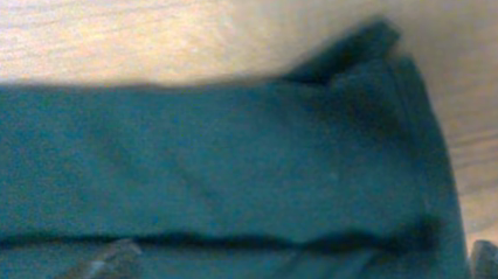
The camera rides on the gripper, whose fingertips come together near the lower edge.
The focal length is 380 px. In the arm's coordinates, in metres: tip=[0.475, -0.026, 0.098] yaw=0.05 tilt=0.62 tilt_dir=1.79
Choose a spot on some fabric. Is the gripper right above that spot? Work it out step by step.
Fabric: pixel (272, 181)
Spot straight below the gripper: (328, 234)
Offset right in the picture ~ -0.031 m
Offset up in the picture ~ 0.029 m
Picture right, in the arm's axes = (cos(yaw), sin(yaw)) = (cos(0.05), sin(0.05)) = (0.999, 0.050)
Picture up, in the arm's axes = (-sin(yaw), cos(yaw)) = (-0.050, 0.999)
Move = offset right * picture right + offset up * picture up = -0.031 * (0.999, 0.050) + 0.029 * (-0.050, 0.999) = (-0.032, 0.027) m
Target = tip + move = (0.475, -0.026) + (-0.032, 0.027) = (0.443, 0.001) m
Distance to move = sqrt((-0.032)**2 + 0.027**2) = 0.042 m
Lined up (within 0.02 m)? 0.042 >= 0.02, so no
